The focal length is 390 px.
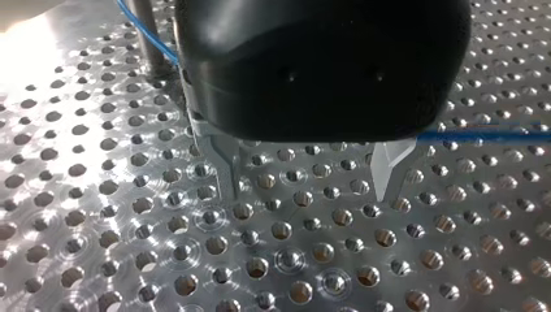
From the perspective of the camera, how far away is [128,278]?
0.514ft

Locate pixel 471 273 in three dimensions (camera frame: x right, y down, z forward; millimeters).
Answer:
(78, 43, 161)

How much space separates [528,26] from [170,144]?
0.27 meters

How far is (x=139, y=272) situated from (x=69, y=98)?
0.399ft

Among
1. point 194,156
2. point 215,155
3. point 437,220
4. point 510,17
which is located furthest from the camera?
point 510,17

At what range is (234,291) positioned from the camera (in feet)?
0.51

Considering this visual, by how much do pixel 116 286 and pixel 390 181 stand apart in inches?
4.58

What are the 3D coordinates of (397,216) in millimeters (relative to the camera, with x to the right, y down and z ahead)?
(53, 22, 178)

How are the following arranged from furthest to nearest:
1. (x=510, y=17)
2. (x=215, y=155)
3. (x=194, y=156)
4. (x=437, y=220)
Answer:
(x=510, y=17), (x=194, y=156), (x=437, y=220), (x=215, y=155)

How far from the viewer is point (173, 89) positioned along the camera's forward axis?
0.23 meters

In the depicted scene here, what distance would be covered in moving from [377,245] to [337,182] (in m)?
0.04

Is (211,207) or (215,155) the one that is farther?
(211,207)

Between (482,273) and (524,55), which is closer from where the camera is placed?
(482,273)

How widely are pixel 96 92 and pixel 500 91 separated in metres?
0.24

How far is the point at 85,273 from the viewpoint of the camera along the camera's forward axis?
15.7 cm

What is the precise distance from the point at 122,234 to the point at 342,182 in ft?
0.33

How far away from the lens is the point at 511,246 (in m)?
0.17

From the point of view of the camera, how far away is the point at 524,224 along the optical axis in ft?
0.58

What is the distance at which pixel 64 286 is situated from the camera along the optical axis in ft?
0.51

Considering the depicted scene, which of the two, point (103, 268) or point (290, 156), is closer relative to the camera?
point (103, 268)

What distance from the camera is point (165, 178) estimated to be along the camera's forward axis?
0.19m

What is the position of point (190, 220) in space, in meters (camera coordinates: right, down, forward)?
(-0.040, 0.023, 0.174)

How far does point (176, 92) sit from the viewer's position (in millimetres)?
228
